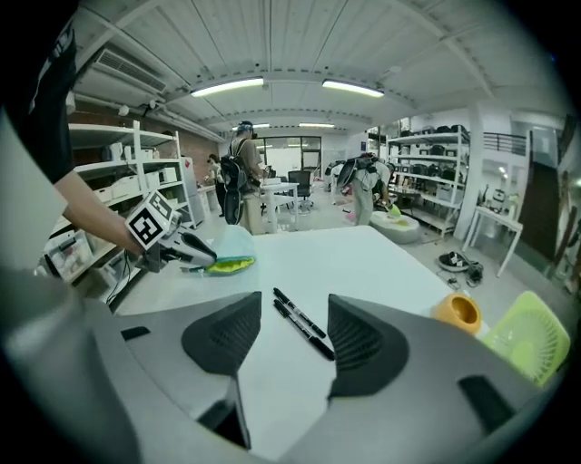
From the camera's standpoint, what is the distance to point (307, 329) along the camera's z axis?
0.665ft

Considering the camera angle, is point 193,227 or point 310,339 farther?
point 193,227

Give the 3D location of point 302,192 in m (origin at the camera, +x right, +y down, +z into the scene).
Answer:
(0.239, -0.821, 2.949)

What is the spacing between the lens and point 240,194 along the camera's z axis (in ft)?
4.965

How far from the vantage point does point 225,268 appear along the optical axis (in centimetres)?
31.7

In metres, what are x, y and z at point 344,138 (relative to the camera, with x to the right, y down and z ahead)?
(1.986, -3.471, 4.445)

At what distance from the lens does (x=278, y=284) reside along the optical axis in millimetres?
305

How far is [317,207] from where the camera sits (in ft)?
11.859

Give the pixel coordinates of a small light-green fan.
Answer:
(528, 342)

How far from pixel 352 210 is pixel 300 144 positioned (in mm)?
3379

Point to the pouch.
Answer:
(229, 251)

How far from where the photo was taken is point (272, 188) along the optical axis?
1689 millimetres

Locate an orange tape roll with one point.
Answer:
(456, 311)

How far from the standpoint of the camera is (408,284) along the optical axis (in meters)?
0.261

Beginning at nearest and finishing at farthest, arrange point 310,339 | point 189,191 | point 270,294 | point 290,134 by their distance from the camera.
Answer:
point 310,339, point 270,294, point 189,191, point 290,134

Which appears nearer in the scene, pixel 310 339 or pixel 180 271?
pixel 310 339

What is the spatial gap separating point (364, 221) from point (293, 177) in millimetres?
1650

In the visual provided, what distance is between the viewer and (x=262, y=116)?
11.178 ft

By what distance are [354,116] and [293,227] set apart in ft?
14.267

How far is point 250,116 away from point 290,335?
16.293ft
